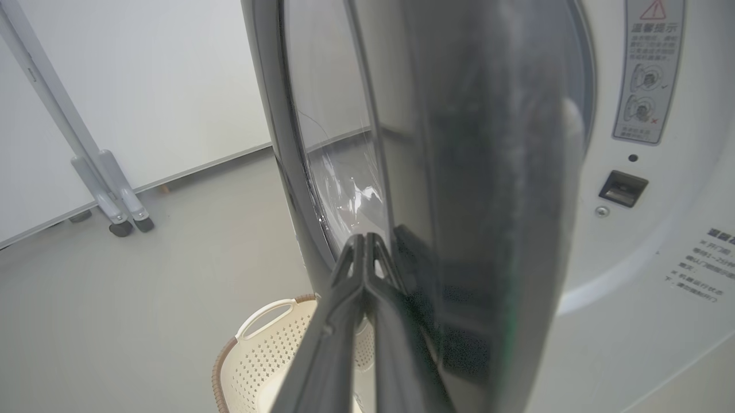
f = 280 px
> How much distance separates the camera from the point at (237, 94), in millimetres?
1053 mm.
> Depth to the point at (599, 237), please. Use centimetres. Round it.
21 cm.
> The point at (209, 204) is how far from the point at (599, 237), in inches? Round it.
42 in.
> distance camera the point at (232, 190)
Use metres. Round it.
1.08 m.
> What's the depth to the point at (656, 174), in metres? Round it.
0.18 m.
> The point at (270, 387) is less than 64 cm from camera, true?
Yes.
